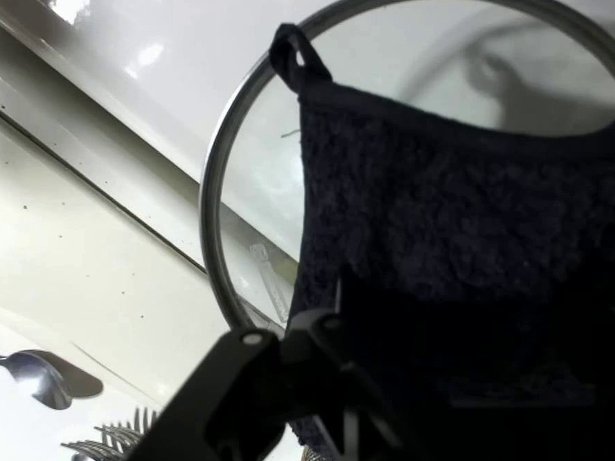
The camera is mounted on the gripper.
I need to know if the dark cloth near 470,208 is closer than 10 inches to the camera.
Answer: Yep
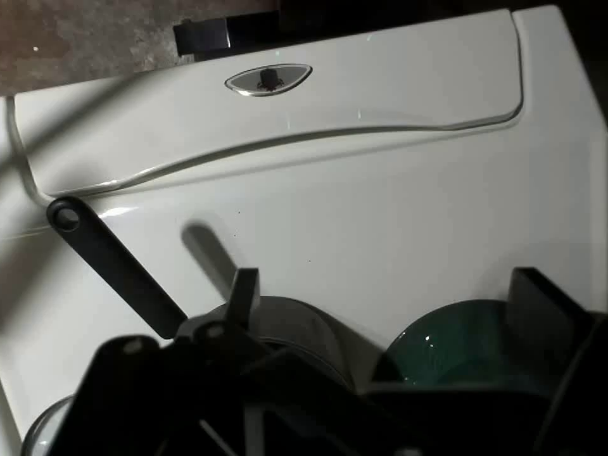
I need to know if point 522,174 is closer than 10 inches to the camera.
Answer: Nope
